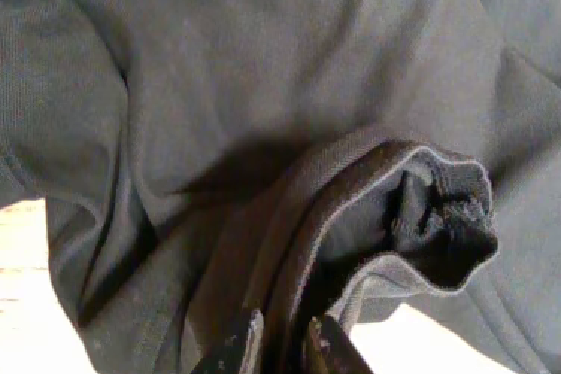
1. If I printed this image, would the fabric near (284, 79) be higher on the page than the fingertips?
Yes
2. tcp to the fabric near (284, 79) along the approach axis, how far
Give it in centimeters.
Roughly 12.3 cm
